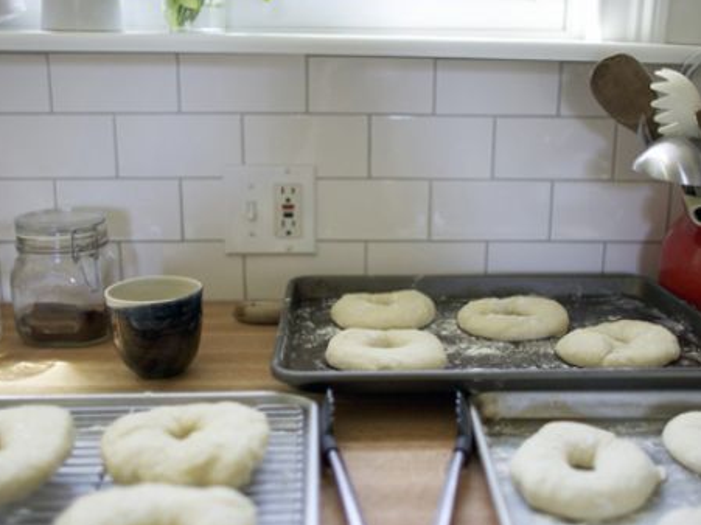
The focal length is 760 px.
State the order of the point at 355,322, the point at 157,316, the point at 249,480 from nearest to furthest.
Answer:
the point at 249,480
the point at 157,316
the point at 355,322

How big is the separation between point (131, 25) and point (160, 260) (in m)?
0.36

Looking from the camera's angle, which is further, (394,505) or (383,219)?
(383,219)

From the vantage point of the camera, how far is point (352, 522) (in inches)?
23.0

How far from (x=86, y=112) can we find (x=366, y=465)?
25.6 inches

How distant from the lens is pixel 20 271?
98 cm

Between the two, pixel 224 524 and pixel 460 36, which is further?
pixel 460 36

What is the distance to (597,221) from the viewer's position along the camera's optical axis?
114cm

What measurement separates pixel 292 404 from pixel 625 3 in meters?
0.76

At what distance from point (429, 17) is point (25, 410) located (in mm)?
829

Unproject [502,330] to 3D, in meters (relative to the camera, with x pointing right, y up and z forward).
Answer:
(0.19, -0.08, 0.95)

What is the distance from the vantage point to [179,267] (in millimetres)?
1110

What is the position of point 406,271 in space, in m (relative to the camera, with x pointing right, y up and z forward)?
(0.08, -0.01, 1.14)

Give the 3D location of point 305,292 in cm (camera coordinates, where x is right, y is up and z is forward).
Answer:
(-7, -4, 110)

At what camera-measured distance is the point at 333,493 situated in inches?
25.4

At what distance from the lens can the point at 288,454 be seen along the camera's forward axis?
680mm

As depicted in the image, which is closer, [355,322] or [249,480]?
[249,480]

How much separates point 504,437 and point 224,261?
53cm

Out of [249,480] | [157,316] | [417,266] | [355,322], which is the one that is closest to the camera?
[249,480]

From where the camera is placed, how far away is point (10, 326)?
3.36 ft

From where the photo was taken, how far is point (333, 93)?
1067 millimetres

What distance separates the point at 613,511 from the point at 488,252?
581mm

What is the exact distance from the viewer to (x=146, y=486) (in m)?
0.57
